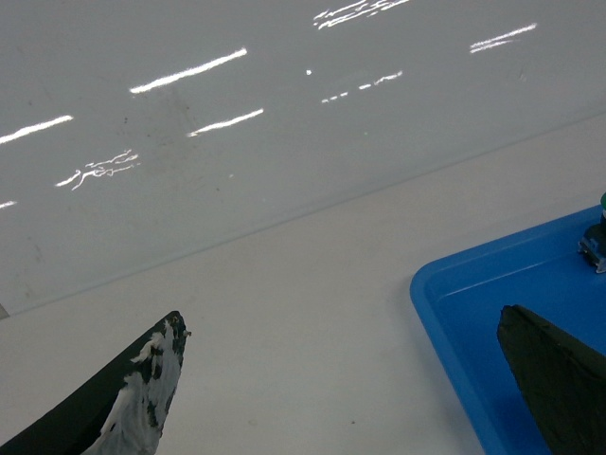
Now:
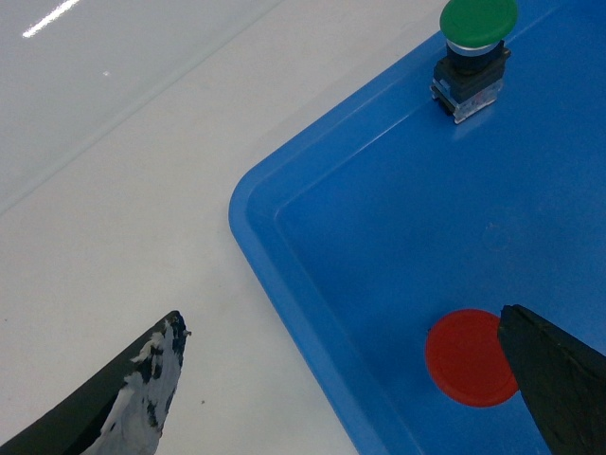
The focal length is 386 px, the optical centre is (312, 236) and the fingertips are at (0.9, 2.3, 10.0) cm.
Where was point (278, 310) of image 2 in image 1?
[442, 360]
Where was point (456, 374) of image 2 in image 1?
out of view
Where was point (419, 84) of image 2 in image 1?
[567, 241]
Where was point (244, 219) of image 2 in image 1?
[422, 292]
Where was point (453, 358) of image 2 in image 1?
out of view
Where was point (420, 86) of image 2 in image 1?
[567, 242]
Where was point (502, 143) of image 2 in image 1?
out of view
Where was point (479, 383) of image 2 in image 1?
out of view
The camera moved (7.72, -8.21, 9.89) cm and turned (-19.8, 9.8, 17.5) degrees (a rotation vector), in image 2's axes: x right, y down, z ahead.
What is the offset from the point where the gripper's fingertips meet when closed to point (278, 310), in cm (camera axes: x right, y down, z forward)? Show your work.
Same point in image 1: (442, 360)
Lens distortion: small
Corrected for the turn = (442, 360) rotated by (19.8, -9.8, -17.5) degrees = (378, 191)
Parallax in y = 191 - 310 = -119 px
Pixels from centre = 191 - 236 = -45 px
Depth = (focal length * move down - pixels from centre * move ahead) / parallax = (386 * (-8.21) - (-45) * 9.89) / (-119) = (-3169.06 - (-445.05)) / (-119) = -2724.01 / (-119) = 22.9 cm
Right of the camera = (x - centre x) * depth / focal length = (278 - 312) * 22.9 / 386 = -2.0 cm
Down from the camera = (y - centre y) * depth / focal length = (310 - 236) * 22.9 / 386 = 4.4 cm
Offset = (right, down, depth) - fingertips = (-2.0, 4.4, 22.9) - (0.9, 2.3, 10.0) = (-2.9, 2.1, 12.9) cm
Would closing now pinch that exact spot? no
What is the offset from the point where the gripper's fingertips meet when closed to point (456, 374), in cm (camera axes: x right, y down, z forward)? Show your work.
Same point in image 1: out of view, so can't triangulate
Depth by eye ~ 15.6 cm
Right of the camera = (x - centre x) * depth / focal length = (456 - 312) * 15.6 / 386 = 5.8 cm
Down from the camera = (y - centre y) * depth / focal length = (374 - 236) * 15.6 / 386 = 5.6 cm
Offset = (right, down, depth) - fingertips = (5.8, 5.6, 15.6) - (0.9, 2.3, 10.0) = (4.9, 3.3, 5.6) cm
Would closing now pinch that exact spot? no
